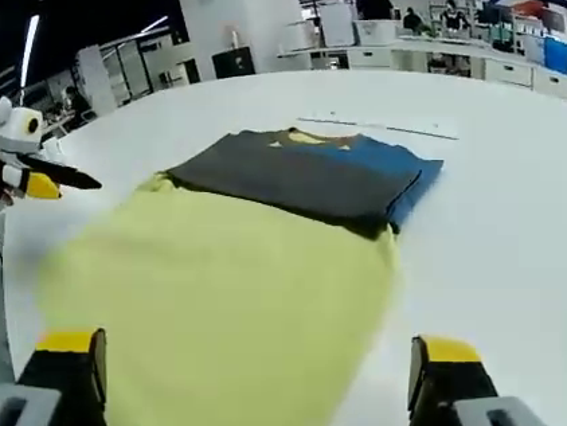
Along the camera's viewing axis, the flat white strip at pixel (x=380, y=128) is 42.9 cm out.
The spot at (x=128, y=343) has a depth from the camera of 17.0 cm.
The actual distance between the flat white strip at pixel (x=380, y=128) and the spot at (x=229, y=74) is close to 258.3 cm.
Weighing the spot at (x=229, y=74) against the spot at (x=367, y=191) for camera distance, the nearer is the spot at (x=367, y=191).
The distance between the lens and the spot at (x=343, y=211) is 25.0 cm.
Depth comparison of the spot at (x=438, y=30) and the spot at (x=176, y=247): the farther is the spot at (x=438, y=30).
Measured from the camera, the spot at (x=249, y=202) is 30.3 cm away.
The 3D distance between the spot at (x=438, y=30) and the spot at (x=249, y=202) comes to 599.0 cm.
